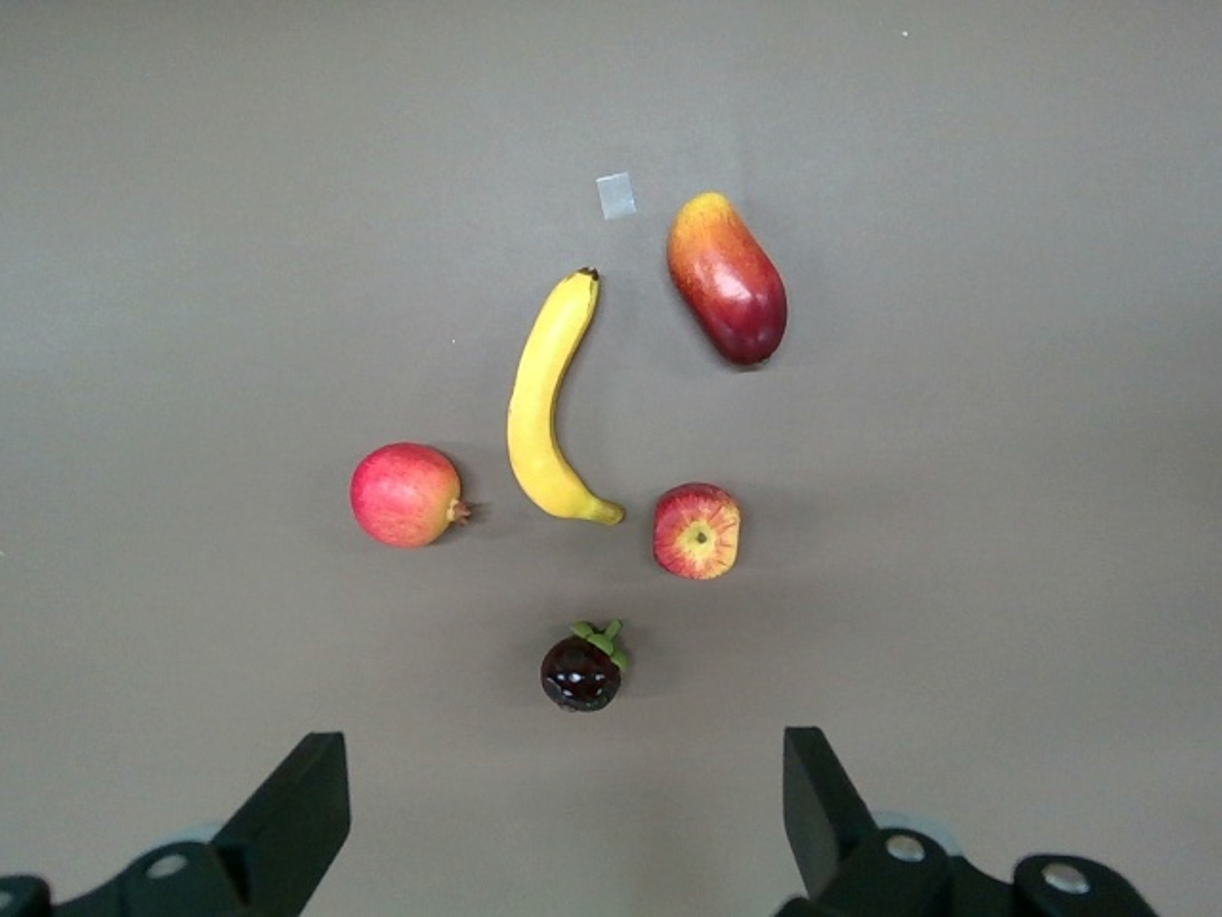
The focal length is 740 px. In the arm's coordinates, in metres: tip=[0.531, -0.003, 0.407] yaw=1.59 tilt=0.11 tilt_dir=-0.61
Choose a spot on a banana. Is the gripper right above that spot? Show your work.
Banana: pixel (545, 476)
Spot straight below the gripper: (637, 453)
Error right in the picture ~ -0.066 m
Error up in the picture ~ -0.011 m
Picture right, in the arm's axes = (cos(yaw), sin(yaw)) = (cos(1.59), sin(1.59)) = (-0.019, 1.000)
Picture up, in the arm's axes = (-sin(yaw), cos(yaw)) = (-1.000, -0.019)
Move = error right * picture right + error up * picture up = -0.066 * (-0.019, 1.000) + (-0.011) * (-1.000, -0.019) = (0.012, -0.066) m
Target = tip + move = (0.531, -0.003) + (0.012, -0.066) = (0.543, -0.069) m
Distance to move = sqrt(0.012**2 + (-0.066)**2) = 0.067 m
Lined up (within 0.02 m)? 0.067 >= 0.02, so no
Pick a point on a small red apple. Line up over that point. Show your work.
Small red apple: pixel (697, 516)
Spot straight below the gripper: (637, 453)
Error right in the picture ~ 0.043 m
Error up in the picture ~ -0.034 m
Picture right, in the arm's axes = (cos(yaw), sin(yaw)) = (cos(1.59), sin(1.59)) = (-0.019, 1.000)
Picture up, in the arm's axes = (-sin(yaw), cos(yaw)) = (-1.000, -0.019)
Move = error right * picture right + error up * picture up = 0.043 * (-0.019, 1.000) + (-0.034) * (-1.000, -0.019) = (0.033, 0.044) m
Target = tip + move = (0.531, -0.003) + (0.033, 0.044) = (0.564, 0.041) m
Distance to move = sqrt(0.033**2 + 0.044**2) = 0.055 m
Already lined up (within 0.02 m)? 0.055 >= 0.02, so no
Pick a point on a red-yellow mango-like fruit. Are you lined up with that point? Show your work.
Red-yellow mango-like fruit: pixel (722, 272)
Spot straight below the gripper: (637, 453)
Error right in the picture ~ 0.060 m
Error up in the picture ~ 0.130 m
Picture right, in the arm's axes = (cos(yaw), sin(yaw)) = (cos(1.59), sin(1.59)) = (-0.019, 1.000)
Picture up, in the arm's axes = (-sin(yaw), cos(yaw)) = (-1.000, -0.019)
Move = error right * picture right + error up * picture up = 0.060 * (-0.019, 1.000) + 0.130 * (-1.000, -0.019) = (-0.131, 0.058) m
Target = tip + move = (0.531, -0.003) + (-0.131, 0.058) = (0.400, 0.055) m
Distance to move = sqrt((-0.131)**2 + 0.058**2) = 0.143 m
Lined up (within 0.02 m)? 0.143 >= 0.02, so no
